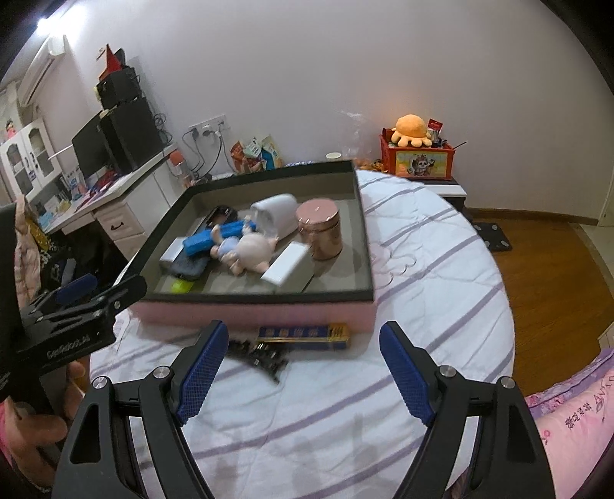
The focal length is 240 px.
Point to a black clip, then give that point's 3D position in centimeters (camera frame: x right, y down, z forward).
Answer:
[258,355], at (-3.8, 8.0, 19.2)

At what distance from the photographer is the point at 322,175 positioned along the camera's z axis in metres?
0.337

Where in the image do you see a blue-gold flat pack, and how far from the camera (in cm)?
(303, 332), 19.1 cm

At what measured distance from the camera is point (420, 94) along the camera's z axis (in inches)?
32.81

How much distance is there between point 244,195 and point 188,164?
1152mm

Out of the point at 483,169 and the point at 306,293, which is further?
the point at 483,169

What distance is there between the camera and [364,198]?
0.339m

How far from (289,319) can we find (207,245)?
148mm

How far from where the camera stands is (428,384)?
2.60 inches

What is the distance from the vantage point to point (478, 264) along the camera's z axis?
215 mm

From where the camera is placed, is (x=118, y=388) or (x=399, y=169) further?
(x=399, y=169)

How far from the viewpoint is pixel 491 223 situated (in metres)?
1.192

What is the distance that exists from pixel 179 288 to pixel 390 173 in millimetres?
1006

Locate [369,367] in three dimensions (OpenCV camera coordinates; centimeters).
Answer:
(5.4, 8.5, 17.3)

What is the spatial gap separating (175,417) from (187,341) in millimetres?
187

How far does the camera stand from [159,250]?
0.974ft

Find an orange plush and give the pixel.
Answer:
(410,128)

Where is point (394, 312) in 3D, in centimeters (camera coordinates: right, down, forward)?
(8.5, 4.5, 20.4)

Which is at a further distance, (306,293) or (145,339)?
(145,339)

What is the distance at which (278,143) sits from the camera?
3.728ft
